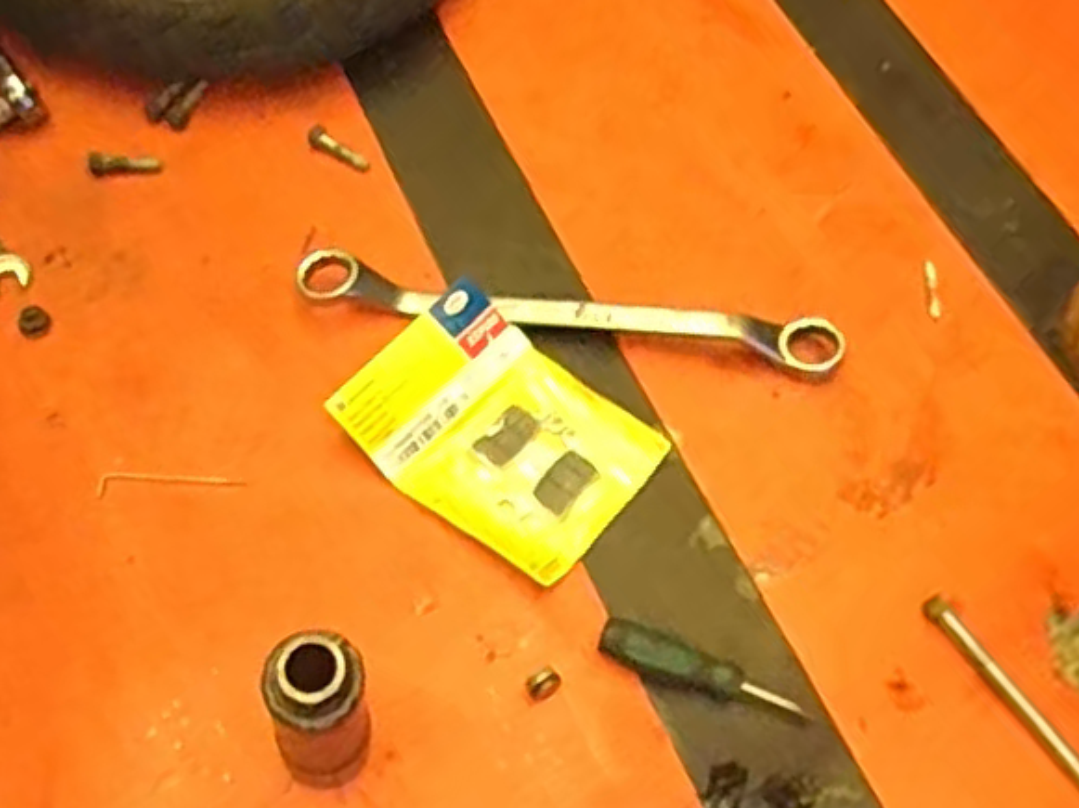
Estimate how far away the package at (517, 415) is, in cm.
75.5
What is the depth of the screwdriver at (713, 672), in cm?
67.3
